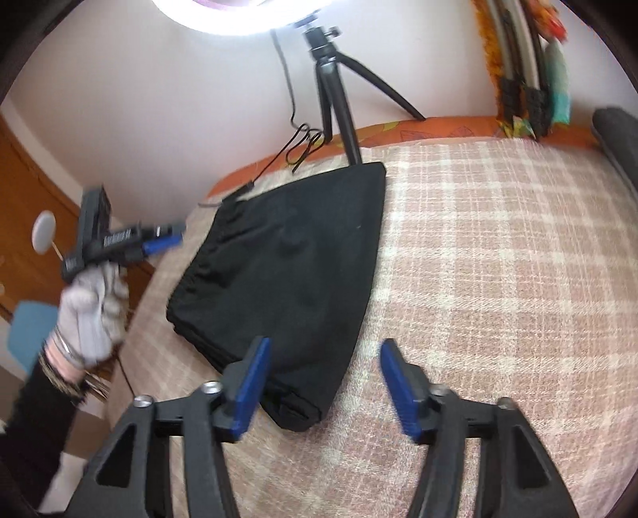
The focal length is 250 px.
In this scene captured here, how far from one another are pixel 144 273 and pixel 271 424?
1584 mm

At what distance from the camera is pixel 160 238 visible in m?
0.24

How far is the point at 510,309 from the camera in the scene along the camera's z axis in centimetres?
11.7

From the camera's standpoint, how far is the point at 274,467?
130mm

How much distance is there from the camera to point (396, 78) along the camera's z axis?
0.24 meters

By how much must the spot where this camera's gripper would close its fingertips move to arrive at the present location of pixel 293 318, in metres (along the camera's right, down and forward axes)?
(-0.021, -0.005, 0.045)

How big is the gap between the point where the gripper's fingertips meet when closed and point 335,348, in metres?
0.02

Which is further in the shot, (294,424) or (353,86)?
(353,86)

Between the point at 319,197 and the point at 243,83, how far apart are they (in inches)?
11.01

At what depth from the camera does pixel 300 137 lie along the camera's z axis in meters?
0.39

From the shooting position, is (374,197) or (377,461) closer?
(377,461)

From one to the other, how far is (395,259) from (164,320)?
0.31 m

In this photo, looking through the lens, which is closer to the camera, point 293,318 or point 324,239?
point 293,318

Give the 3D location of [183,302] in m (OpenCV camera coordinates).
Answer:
(-0.158, 0.032, 0.251)

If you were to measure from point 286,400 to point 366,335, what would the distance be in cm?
6.6

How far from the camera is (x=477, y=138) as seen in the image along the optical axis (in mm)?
203

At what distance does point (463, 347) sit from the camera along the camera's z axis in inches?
4.87

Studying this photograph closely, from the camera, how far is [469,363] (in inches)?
4.60

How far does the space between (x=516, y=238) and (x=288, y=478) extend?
0.23m

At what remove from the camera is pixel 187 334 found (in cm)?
22.5

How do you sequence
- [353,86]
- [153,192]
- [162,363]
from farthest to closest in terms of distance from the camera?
1. [153,192]
2. [353,86]
3. [162,363]

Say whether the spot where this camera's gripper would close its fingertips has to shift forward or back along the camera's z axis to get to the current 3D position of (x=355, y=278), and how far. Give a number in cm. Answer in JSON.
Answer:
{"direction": "forward", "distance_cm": 4.1}

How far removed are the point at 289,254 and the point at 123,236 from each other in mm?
181

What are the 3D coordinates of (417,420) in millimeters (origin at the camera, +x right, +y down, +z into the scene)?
(31, 47, 64)

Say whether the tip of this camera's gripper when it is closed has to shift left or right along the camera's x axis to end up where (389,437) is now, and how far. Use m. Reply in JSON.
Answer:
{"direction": "right", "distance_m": 0.038}

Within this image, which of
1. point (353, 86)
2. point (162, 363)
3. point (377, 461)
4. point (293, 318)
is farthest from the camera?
point (353, 86)

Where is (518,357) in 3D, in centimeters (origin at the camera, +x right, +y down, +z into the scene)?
(11.3, 4.7, 10.0)
